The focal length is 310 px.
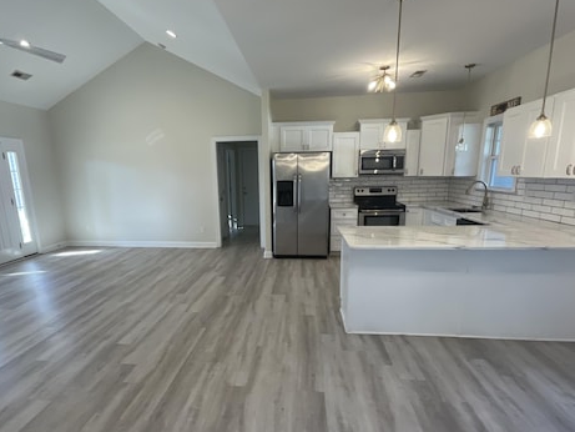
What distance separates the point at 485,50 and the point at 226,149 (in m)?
5.30

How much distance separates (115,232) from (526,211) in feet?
23.3

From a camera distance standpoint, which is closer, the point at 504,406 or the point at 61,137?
the point at 504,406

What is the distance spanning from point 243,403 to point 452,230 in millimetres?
2594

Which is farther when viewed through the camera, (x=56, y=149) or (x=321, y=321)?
(x=56, y=149)

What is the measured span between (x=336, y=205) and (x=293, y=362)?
12.0 ft

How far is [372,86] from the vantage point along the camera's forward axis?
3840mm

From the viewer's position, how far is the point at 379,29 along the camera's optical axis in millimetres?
3157

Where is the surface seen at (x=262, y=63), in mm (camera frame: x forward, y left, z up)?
(4034, 333, 1864)

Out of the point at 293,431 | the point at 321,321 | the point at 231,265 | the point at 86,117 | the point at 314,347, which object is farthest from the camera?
the point at 86,117

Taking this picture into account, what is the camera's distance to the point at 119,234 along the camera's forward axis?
6.55 meters

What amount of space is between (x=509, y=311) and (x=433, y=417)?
1.53m

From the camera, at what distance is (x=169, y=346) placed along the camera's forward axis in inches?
107

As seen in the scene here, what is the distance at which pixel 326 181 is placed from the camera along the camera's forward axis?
5.40m

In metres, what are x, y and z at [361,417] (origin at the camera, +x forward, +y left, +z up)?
(1.93, -0.46, -1.29)

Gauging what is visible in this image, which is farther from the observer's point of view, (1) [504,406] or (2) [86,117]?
(2) [86,117]

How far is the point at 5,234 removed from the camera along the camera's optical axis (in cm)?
522

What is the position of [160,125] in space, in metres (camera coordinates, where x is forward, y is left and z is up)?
(6.21, 2.55, 1.76)

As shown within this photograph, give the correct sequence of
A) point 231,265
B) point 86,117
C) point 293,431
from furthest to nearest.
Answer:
point 86,117 > point 231,265 > point 293,431

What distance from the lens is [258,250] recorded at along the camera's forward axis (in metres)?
6.22

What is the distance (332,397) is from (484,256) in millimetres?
1856

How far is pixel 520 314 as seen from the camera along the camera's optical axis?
294 centimetres

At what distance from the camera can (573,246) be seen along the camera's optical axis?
2573 mm
